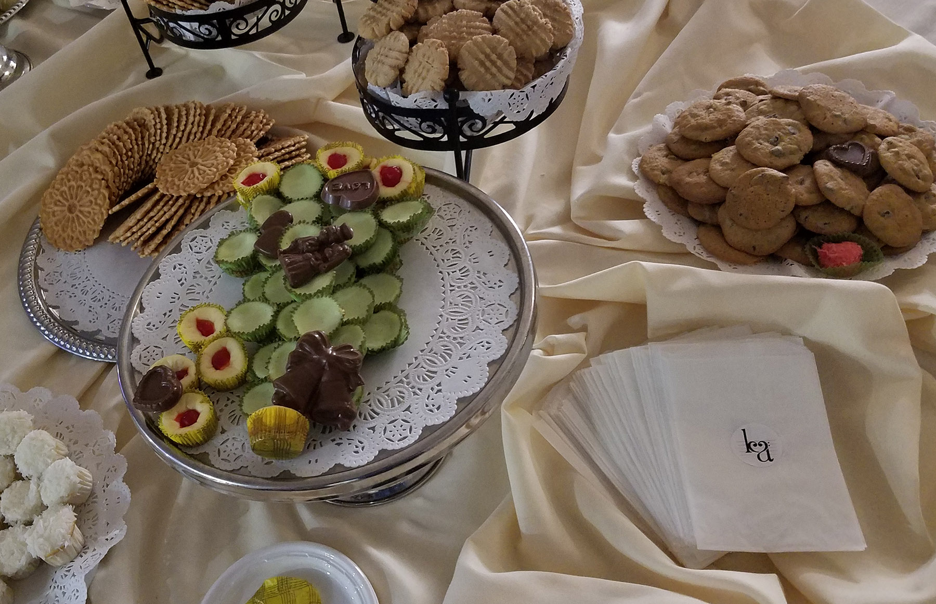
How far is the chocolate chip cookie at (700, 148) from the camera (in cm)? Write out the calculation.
Edges: (667, 135), (724, 147)
True size ≈ 8.5 cm
Size in the image = √((724 − 667)² + (147 − 135)²) = 58 px
Focal length ≈ 660 px
Depth = focal length × true size / size in the image = 660 × 8.5 / 58 = 96.7 cm
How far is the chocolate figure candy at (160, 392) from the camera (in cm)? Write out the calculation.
Edges: (134, 393), (183, 392)
True size ≈ 4.4 cm
Size in the image = √((183 − 134)² + (393 − 392)²) = 49 px
Depth = focal length × true size / size in the image = 660 × 4.4 / 49 = 59.3 cm
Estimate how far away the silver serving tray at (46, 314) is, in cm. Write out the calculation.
Edges: (32, 224), (115, 362)
True size ≈ 21.5 cm
Size in the image = √((115 − 32)² + (362 − 224)²) = 161 px
Depth = focal length × true size / size in the image = 660 × 21.5 / 161 = 88.1 cm
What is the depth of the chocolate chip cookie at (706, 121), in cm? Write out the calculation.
Edges: (674, 126), (745, 114)
True size ≈ 10.3 cm
Size in the image = √((745 − 674)² + (126 − 114)²) = 72 px
Depth = focal length × true size / size in the image = 660 × 10.3 / 72 = 94.4 cm
